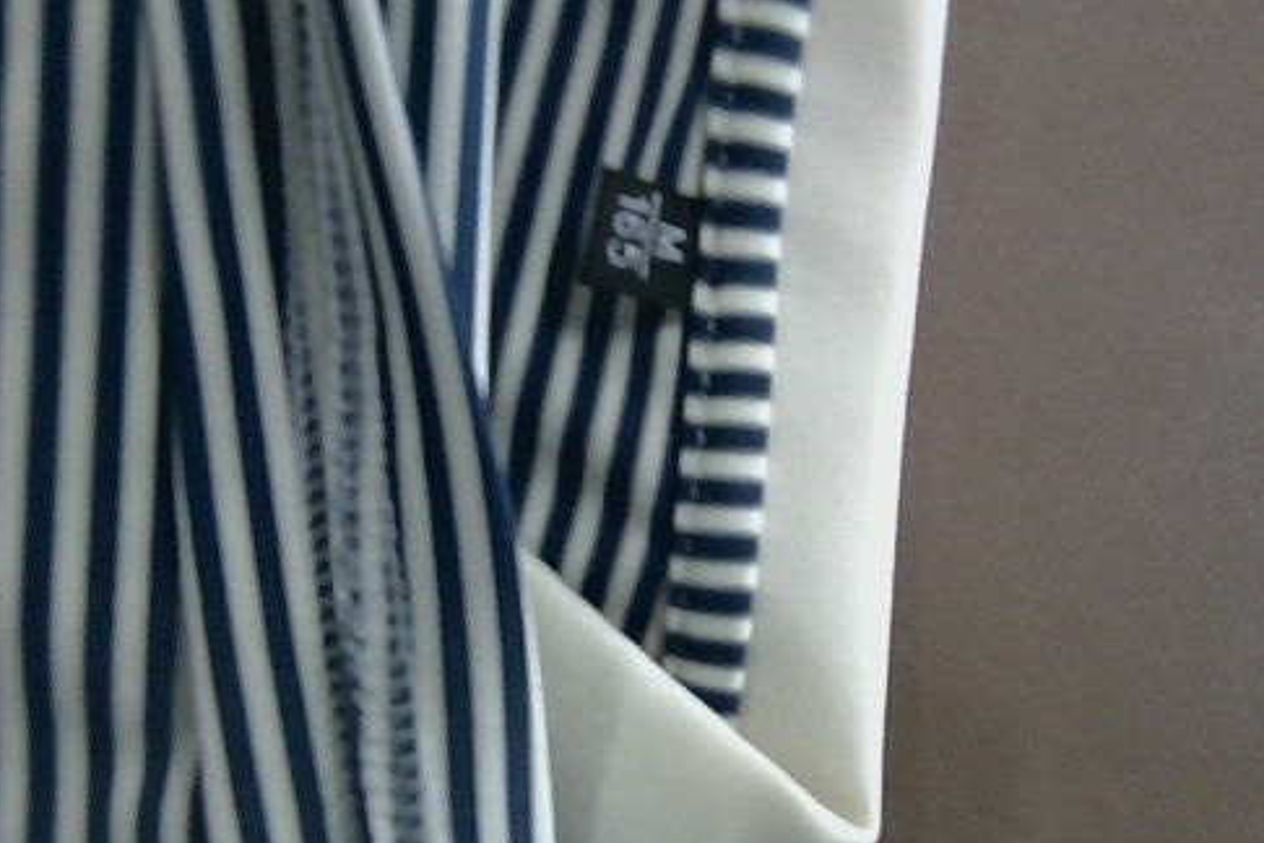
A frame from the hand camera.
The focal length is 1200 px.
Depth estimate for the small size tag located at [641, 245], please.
It's 14.5cm away.
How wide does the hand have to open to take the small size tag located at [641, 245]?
1.3cm wide.
